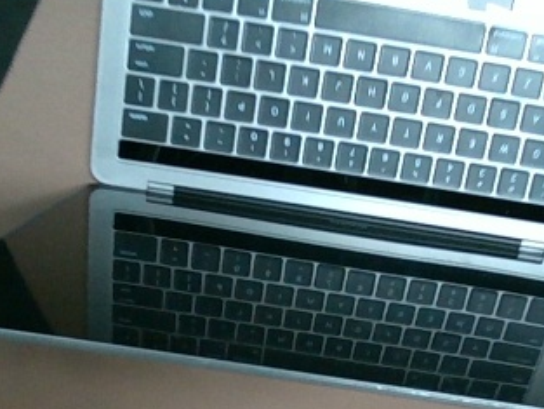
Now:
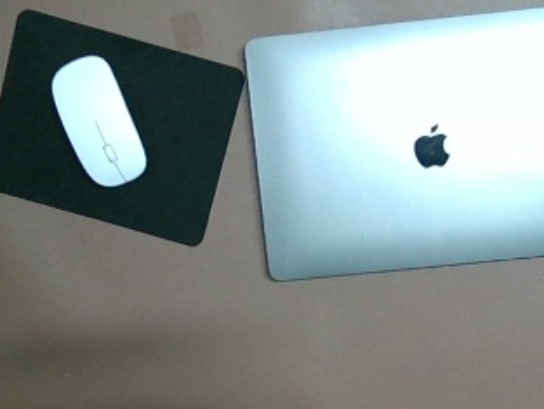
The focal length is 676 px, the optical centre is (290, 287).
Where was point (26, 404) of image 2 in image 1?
out of view
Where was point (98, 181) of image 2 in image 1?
out of view
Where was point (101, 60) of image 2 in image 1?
out of view
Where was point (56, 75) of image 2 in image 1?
out of view
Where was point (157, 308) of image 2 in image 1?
out of view
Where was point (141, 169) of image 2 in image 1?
out of view
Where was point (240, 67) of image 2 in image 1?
out of view
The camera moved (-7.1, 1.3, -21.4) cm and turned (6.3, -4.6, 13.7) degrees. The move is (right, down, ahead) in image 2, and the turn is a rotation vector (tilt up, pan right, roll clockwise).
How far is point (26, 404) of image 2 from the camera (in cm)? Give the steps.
In image 1: out of view, so can't triangulate
Depth by eye ≈ 64.7 cm
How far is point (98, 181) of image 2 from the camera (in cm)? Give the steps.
In image 1: out of view, so can't triangulate
Depth by eye ≈ 59.0 cm
